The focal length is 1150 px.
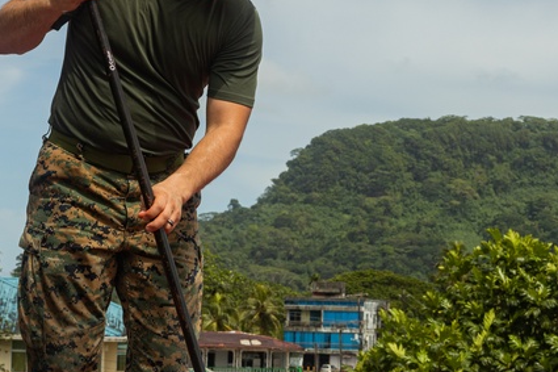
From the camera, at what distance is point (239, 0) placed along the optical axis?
136 inches

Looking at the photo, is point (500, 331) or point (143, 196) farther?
point (500, 331)

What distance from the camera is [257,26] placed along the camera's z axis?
11.5 feet

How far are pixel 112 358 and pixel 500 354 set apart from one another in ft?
61.2

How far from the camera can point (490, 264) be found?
76.6 feet

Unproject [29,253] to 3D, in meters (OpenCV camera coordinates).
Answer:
(-0.69, 0.19, 3.22)

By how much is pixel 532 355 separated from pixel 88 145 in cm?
1995

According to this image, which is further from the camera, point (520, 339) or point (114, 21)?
point (520, 339)

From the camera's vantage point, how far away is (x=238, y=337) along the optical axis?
3135 inches

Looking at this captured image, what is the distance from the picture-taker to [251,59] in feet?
11.4

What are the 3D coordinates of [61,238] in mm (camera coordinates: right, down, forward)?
(-600, 147, 3217)

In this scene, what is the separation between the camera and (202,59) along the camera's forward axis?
342 centimetres

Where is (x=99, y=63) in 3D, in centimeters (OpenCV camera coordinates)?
(-51, -34, 333)

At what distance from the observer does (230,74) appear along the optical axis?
11.3 ft

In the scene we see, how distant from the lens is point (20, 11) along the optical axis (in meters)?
3.29

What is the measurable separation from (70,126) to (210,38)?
48 centimetres

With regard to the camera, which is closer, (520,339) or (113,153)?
(113,153)

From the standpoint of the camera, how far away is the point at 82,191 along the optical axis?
10.8 feet

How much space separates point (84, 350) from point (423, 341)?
19355mm

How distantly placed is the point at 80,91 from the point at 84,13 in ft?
0.72

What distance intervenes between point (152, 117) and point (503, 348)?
19.9 metres
